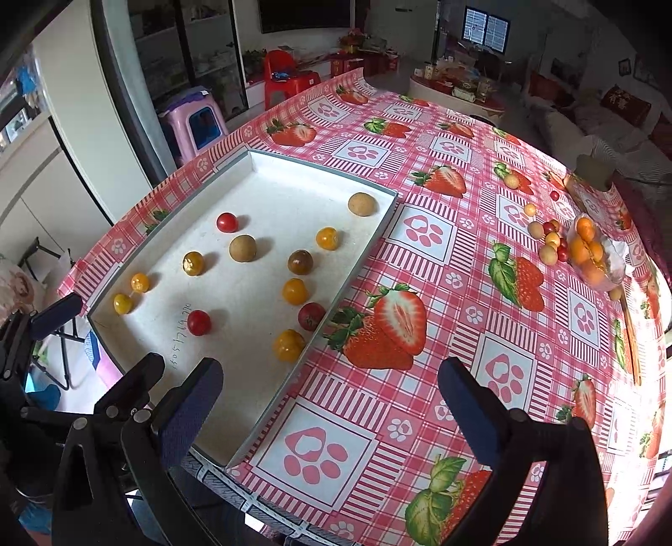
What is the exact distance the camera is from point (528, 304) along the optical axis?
0.221 meters

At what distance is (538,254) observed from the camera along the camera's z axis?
25.5cm

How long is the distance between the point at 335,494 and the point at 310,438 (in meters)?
0.049

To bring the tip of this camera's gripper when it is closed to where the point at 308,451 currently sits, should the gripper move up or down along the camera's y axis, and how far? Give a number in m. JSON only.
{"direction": "down", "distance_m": 0.084}

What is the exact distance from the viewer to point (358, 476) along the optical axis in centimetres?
15.1

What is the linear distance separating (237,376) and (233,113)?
2128mm

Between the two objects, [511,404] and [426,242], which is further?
[426,242]

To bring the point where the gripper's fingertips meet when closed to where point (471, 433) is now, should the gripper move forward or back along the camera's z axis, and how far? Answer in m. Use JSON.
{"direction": "back", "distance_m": 0.060}

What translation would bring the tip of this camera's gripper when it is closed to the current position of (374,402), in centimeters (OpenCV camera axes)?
(3.3, 5.1, 5.2)

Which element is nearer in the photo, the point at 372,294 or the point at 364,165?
the point at 372,294

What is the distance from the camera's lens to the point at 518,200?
1.020 ft

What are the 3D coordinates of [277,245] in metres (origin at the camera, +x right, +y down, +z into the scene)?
(-0.052, -0.042, 0.254)

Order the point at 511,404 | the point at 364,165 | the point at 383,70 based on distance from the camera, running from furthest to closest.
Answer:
1. the point at 383,70
2. the point at 364,165
3. the point at 511,404

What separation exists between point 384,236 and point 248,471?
254mm

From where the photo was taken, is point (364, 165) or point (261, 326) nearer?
point (261, 326)

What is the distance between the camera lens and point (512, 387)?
17.8 cm

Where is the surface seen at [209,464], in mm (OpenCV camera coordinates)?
(-92, 136, 149)

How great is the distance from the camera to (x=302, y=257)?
0.224 metres

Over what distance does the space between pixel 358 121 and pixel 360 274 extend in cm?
36.0

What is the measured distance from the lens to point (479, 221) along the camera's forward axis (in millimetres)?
282

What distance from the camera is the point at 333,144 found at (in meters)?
0.369

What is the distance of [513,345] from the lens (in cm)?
19.8

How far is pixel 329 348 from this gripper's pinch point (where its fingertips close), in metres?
0.075

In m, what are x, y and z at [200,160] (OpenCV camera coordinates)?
(-0.167, -0.164, 0.275)

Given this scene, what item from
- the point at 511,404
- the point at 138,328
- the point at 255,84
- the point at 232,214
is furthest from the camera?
the point at 255,84

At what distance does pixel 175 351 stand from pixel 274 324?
9.5 cm

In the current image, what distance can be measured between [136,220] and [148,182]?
110.1 cm
